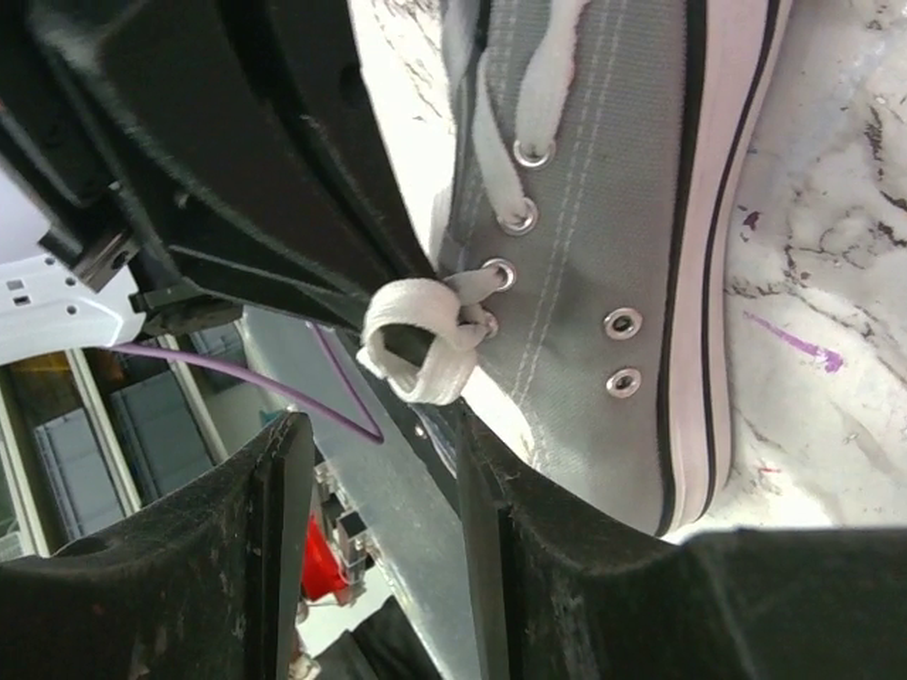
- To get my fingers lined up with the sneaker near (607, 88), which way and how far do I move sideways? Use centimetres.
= right by 4.6
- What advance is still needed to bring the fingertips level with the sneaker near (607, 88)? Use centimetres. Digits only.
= 3.6
